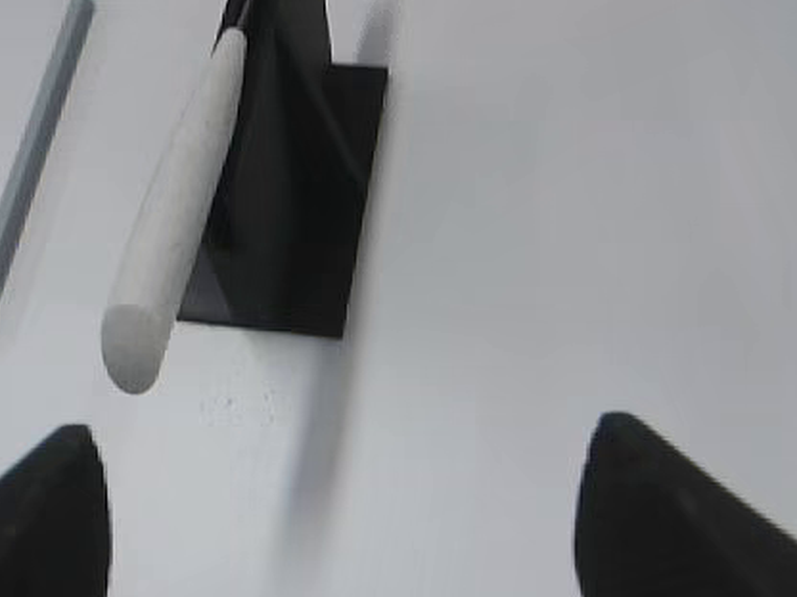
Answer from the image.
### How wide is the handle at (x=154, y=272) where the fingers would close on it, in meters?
0.02

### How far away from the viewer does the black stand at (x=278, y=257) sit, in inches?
16

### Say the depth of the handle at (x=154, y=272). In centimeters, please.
27

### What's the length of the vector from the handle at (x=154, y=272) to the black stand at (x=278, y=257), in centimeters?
13

